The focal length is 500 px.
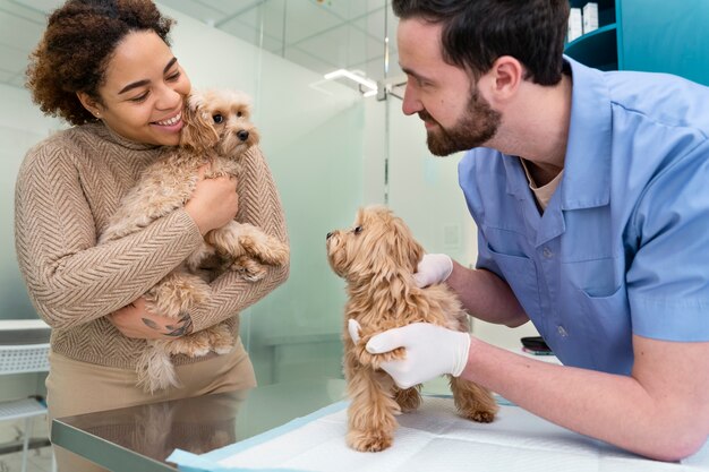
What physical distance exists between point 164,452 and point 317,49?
3184mm

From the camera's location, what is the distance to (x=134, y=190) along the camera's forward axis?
1318 millimetres

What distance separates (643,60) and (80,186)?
2.75 m

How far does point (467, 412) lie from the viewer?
1057mm

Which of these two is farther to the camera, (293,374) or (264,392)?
(293,374)

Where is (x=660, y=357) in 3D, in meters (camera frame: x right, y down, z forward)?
(0.50, 0.20, 0.82)

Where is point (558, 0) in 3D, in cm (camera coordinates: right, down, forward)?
(44, -51, 109)

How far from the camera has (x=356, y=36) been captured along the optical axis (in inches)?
160

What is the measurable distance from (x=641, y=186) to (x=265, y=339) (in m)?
2.59

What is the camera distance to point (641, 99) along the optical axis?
39.8 inches

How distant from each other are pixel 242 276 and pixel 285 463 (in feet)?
1.87

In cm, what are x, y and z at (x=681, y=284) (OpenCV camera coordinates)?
(54, 8, 83)

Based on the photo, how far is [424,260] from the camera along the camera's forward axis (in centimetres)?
118

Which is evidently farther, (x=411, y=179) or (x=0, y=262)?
(x=411, y=179)

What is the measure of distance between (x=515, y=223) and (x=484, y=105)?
1.07 ft

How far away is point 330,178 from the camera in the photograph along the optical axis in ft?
11.7

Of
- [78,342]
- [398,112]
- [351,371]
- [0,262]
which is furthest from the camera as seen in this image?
[398,112]

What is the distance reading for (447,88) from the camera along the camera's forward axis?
1063 millimetres

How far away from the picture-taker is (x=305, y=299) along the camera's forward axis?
3.41 metres

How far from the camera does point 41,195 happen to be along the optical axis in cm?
108

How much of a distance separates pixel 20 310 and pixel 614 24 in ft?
12.8

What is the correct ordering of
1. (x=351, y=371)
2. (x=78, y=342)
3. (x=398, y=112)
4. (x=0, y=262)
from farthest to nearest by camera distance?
(x=398, y=112) → (x=0, y=262) → (x=78, y=342) → (x=351, y=371)

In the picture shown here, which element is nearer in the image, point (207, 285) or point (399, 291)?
point (399, 291)
